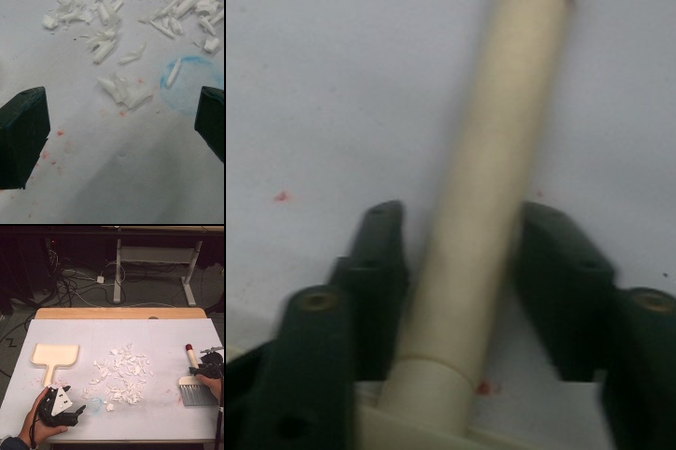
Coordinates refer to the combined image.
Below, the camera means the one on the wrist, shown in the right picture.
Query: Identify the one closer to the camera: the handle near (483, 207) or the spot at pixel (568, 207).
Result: The handle near (483, 207)
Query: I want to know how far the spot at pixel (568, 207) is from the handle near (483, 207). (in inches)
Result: 1.4in
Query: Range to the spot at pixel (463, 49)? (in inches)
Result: 5.2in
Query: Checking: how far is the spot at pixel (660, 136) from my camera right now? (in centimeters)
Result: 12.7cm
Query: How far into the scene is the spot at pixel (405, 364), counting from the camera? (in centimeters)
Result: 8.3cm
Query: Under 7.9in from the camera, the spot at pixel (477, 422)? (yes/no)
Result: Yes
